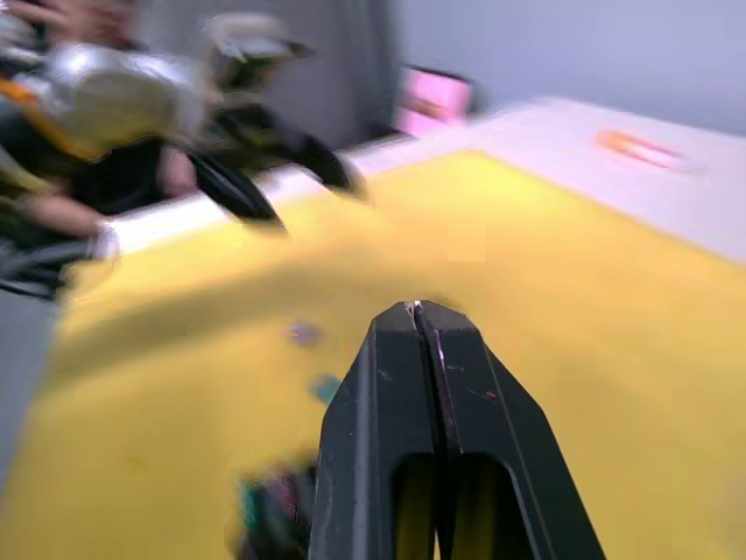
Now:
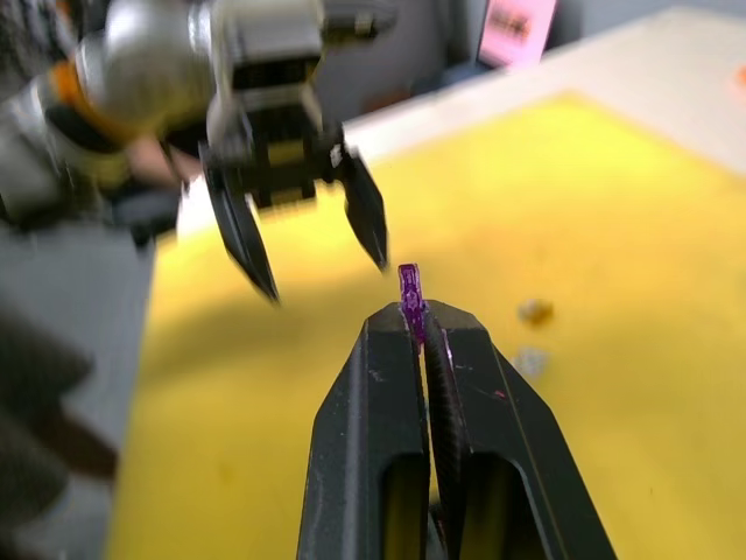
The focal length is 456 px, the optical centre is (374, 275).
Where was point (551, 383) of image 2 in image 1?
hidden
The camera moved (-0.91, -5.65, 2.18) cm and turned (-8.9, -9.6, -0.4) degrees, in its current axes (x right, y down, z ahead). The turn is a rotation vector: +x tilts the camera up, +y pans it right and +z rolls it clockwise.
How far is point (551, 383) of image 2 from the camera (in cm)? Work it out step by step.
Same point in image 1: hidden, so can't triangulate
Depth ≈ 28.5 cm
